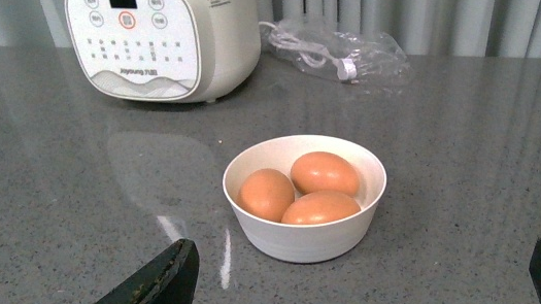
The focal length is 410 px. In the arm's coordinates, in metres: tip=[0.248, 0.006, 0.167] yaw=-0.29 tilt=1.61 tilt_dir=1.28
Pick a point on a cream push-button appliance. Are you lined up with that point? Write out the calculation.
Cream push-button appliance: at (161, 4)
Where the gripper would land if lowered vertically: below the image
Error right in the image: about -0.180 m
Error up in the image: about 0.373 m
Image right, in the arm's axes = (cos(yaw), sin(yaw)) = (cos(-0.29), sin(-0.29)) = (0.958, -0.286)
Image up, in the arm's axes = (-sin(yaw), cos(yaw)) = (0.286, 0.958)
Move = error right * image right + error up * image up = -0.180 * (0.958, -0.286) + 0.373 * (0.286, 0.958) = (-0.066, 0.409) m
Target = tip + move = (0.248, 0.006) + (-0.066, 0.409) = (0.182, 0.415) m
Length of the move = sqrt((-0.066)^2 + 0.409^2) = 0.414 m
Lined up (within 0.02 m)? 0.414 >= 0.02, so no
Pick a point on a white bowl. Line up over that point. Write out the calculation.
White bowl: at (284, 241)
Where the gripper would land if lowered vertically: below the image
Error right in the image: about -0.035 m
Error up in the image: about 0.131 m
Image right, in the arm's axes = (cos(yaw), sin(yaw)) = (cos(-0.29), sin(-0.29)) = (0.958, -0.286)
Image up, in the arm's axes = (-sin(yaw), cos(yaw)) = (0.286, 0.958)
Move = error right * image right + error up * image up = -0.035 * (0.958, -0.286) + 0.131 * (0.286, 0.958) = (0.004, 0.136) m
Target = tip + move = (0.248, 0.006) + (0.004, 0.136) = (0.252, 0.142) m
Length of the move = sqrt(0.004^2 + 0.136^2) = 0.136 m
Already lined up (within 0.02 m)? 0.136 >= 0.02, so no
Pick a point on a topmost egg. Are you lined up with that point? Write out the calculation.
Topmost egg: at (316, 171)
Where the gripper would land if lowered vertically: below the image
Error right in the image: about -0.016 m
Error up in the image: about 0.205 m
Image right, in the arm's axes = (cos(yaw), sin(yaw)) = (cos(-0.29), sin(-0.29)) = (0.958, -0.286)
Image up, in the arm's axes = (-sin(yaw), cos(yaw)) = (0.286, 0.958)
Move = error right * image right + error up * image up = -0.016 * (0.958, -0.286) + 0.205 * (0.286, 0.958) = (0.043, 0.201) m
Target = tip + move = (0.248, 0.006) + (0.043, 0.201) = (0.291, 0.207) m
Length of the move = sqrt(0.043^2 + 0.201^2) = 0.206 m
Lined up (within 0.02 m)? 0.206 >= 0.02, so no
